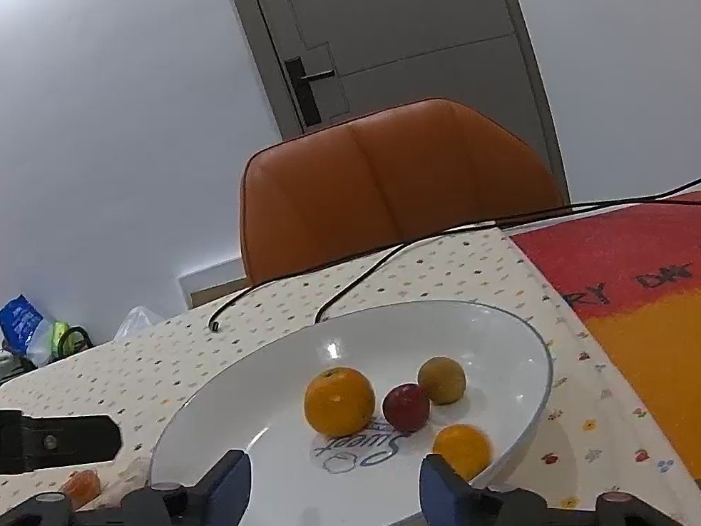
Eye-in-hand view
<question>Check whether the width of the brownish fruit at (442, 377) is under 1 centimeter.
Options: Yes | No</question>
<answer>No</answer>
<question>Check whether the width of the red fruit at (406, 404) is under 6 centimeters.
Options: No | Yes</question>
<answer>Yes</answer>
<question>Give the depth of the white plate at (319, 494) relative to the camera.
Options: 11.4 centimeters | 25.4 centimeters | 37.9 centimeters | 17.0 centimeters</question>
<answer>25.4 centimeters</answer>
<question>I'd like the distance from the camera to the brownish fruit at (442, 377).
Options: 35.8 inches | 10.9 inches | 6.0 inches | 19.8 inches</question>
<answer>10.9 inches</answer>
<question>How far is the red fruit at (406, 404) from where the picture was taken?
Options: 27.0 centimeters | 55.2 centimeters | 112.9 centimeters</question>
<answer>27.0 centimeters</answer>
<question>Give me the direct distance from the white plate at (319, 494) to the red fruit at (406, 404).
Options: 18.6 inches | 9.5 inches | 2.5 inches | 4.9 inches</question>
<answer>2.5 inches</answer>
